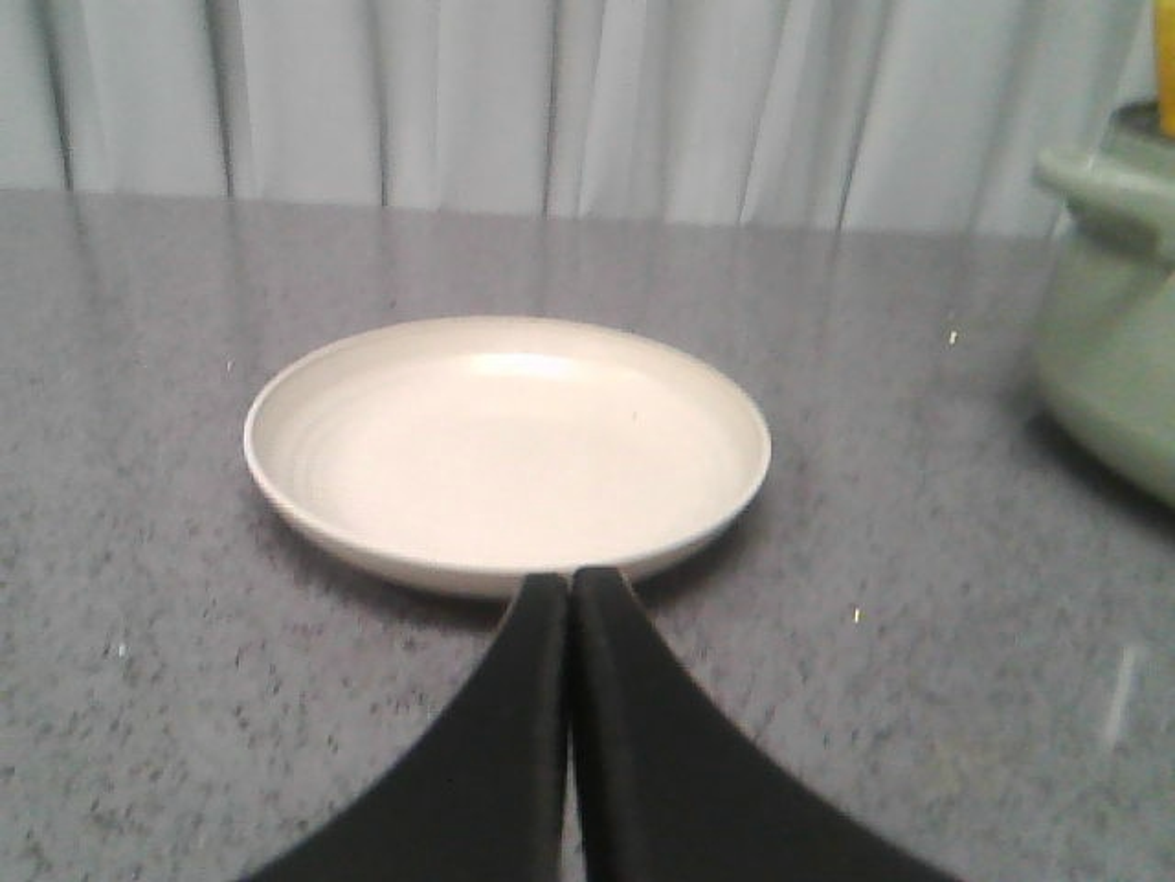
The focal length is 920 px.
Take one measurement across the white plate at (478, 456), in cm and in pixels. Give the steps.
Actual size ≈ 18.4 cm
Opposite edges: (246, 456), (768, 456)
Apparent size = 768 − 246 = 522 px
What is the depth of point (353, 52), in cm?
69.0
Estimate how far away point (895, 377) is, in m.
0.482
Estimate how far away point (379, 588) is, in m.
0.297
